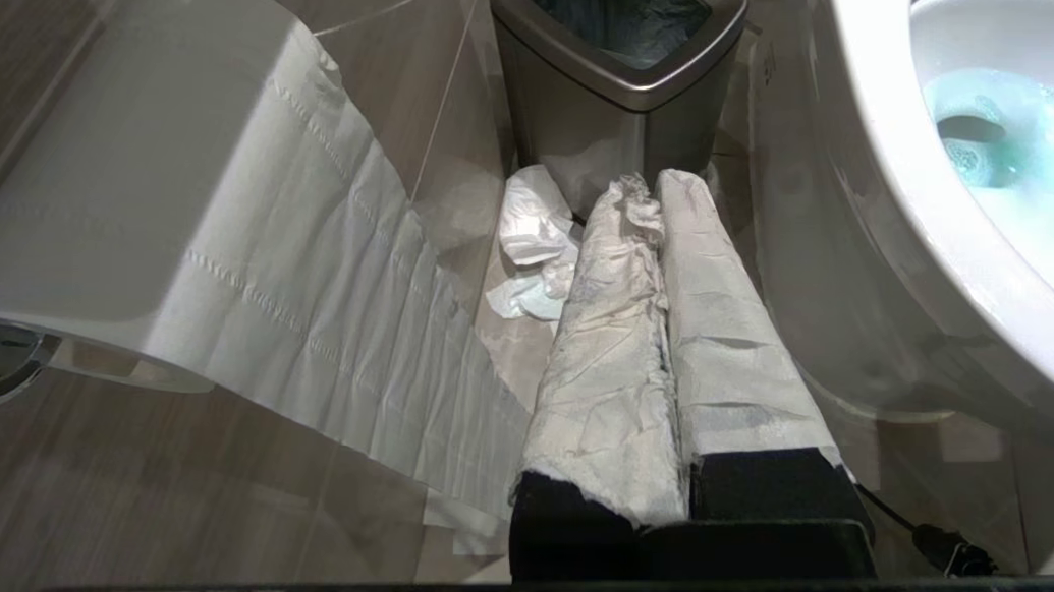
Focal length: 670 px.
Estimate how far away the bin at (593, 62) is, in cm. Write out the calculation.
Actual span: about 24.2 cm
Edge pixels: (505, 79), (739, 36)
Span in pixels = sqrt((739 - 505)^2 + (79 - 36)^2) = 238 px
Depth = focal length * actual span / span in pixels = 670 * 24.2 / 238 = 68.1 cm
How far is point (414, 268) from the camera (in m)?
0.301
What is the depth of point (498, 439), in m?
0.500
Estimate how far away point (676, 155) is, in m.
0.719
